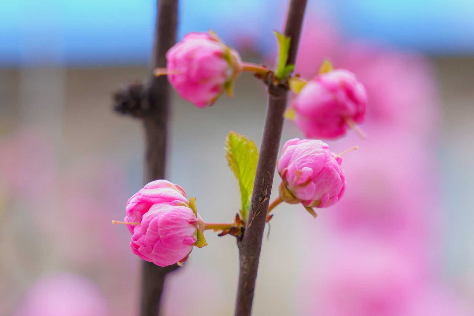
Do you think the pink flower bud located at 164,223 or the point at 161,95 is closer to the camera?
(1) the pink flower bud located at 164,223 (2) the point at 161,95
=> 1
How far does the camera sit from the serrated green leaf located at 242,165?
(1) 1.3 in (2) 4.6 in (3) 0.7 in (4) 2.4 in
=> 2
Compute the norm of the vector from the dark knot on branch located at 132,100 to the serrated green leaf located at 242,165.
(1) 1.3 in (2) 1.9 in
=> 1
The flower stem located at 217,226 — depth?
(1) 4.4 in (2) 8.9 in (3) 36.7 in (4) 18.1 in
=> 1
how far away is the dark knot on branch located at 132,100 from the camera in this shot
(1) 5.4 in (2) 10.8 in
=> 1
i need the depth for the point at 207,57
(1) 1.1 in (2) 0.6 in (3) 4.0 in (4) 2.1 in
=> 3
How far are the pink flower bud located at 164,223 and the flower stem located at 217,226 from each other in inches?
=> 0.5 in
So how far away from us is the point at 270,128 in this picture?
(1) 2.1 in (2) 4.1 in
=> 2
